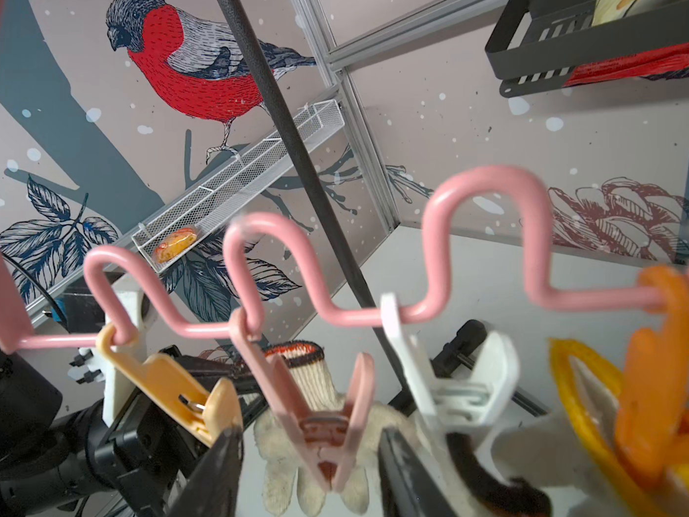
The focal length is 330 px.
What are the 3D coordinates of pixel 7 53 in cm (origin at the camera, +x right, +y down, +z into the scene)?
(-48.1, -27.2, 41.1)

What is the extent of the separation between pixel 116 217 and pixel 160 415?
1.517ft

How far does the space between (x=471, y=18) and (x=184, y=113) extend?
50.6 cm

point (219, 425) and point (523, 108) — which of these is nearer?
point (219, 425)

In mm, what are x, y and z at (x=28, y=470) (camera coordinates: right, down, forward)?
(-212, 132, 200)

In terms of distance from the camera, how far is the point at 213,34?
23.06 inches

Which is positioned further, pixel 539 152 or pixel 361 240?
pixel 361 240

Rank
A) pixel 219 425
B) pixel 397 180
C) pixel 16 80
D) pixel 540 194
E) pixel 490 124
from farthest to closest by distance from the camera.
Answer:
pixel 397 180 > pixel 490 124 > pixel 16 80 > pixel 219 425 > pixel 540 194

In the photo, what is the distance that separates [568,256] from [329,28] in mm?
623

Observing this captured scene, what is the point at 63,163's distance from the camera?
47.5 cm

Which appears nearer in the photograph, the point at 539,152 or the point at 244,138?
the point at 539,152

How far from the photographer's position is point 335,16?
0.67 metres

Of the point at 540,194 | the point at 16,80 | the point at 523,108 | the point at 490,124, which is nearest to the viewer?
the point at 540,194

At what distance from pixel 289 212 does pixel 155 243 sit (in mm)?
318

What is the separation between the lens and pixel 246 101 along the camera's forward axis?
2.132 feet

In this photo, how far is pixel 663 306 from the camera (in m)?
0.08

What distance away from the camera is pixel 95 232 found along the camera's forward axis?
20.45 inches

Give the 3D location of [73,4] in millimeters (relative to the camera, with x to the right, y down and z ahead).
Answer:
(-413, -360, 448)

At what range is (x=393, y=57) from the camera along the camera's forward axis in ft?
2.18

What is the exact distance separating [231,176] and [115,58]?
9.92 inches

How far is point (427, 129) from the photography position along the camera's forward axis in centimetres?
72.6

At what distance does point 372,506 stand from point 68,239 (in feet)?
1.96

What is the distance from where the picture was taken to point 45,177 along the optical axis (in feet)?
1.52
